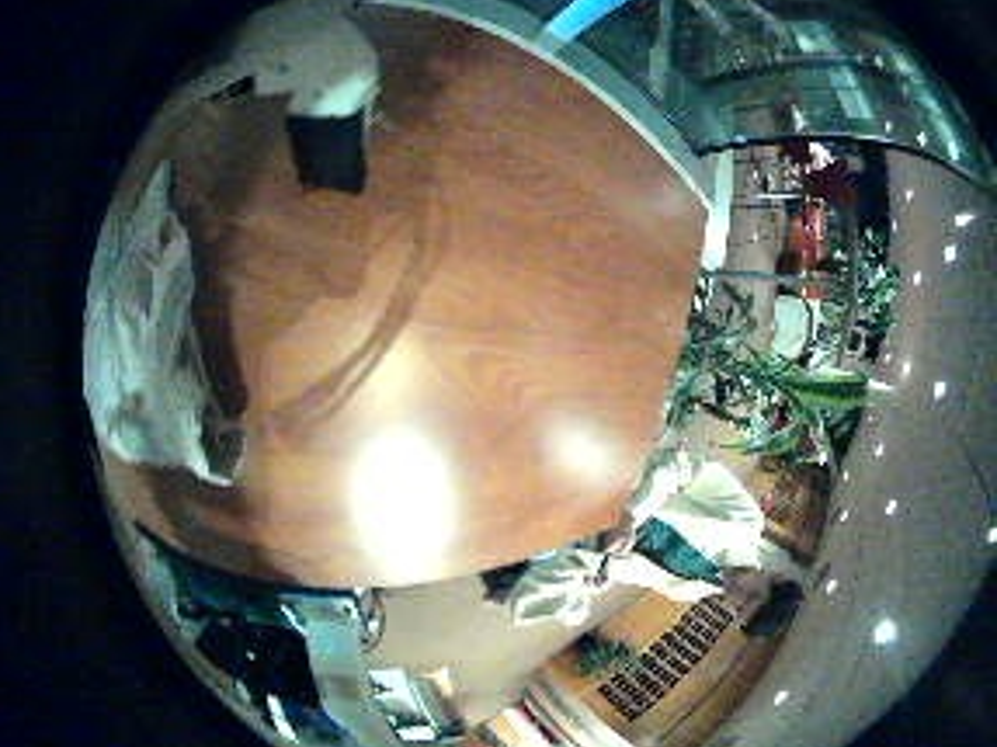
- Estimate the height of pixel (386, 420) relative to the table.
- Relative to the table, the height of pixel (386, 420) is 0.000 m.
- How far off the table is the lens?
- The lens's height over the table is 0.213 m.
